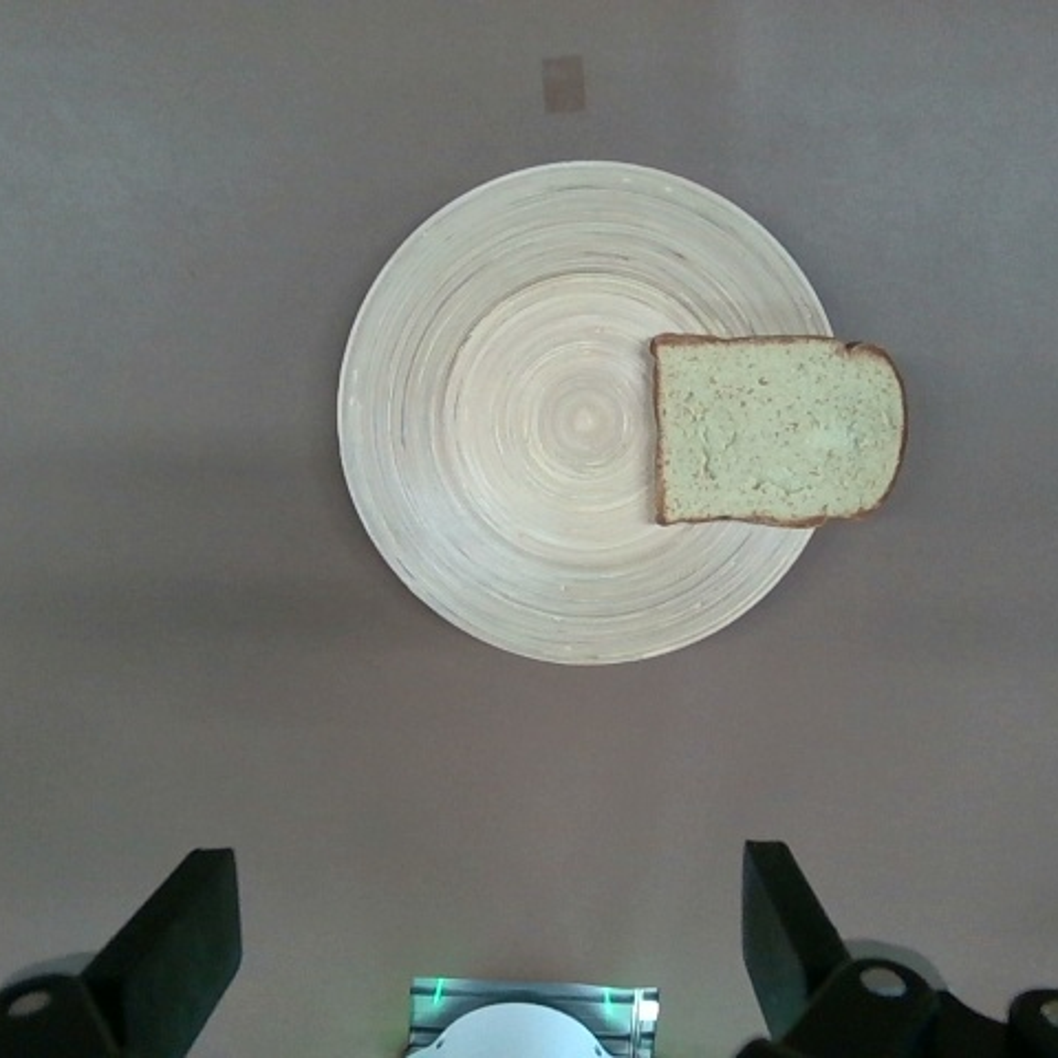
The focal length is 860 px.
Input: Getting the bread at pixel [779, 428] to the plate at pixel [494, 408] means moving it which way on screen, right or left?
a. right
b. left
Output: b
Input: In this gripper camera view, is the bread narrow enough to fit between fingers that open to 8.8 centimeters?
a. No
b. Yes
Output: a
